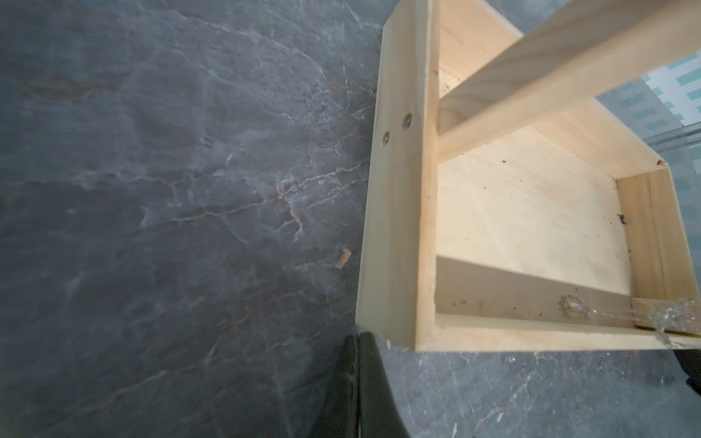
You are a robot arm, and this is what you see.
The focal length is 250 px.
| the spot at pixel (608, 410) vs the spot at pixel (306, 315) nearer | the spot at pixel (306, 315) |
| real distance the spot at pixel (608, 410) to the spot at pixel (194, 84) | 314 millimeters |
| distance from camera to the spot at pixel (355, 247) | 107 millimeters |
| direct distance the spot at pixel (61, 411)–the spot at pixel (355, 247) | 93 millimeters |
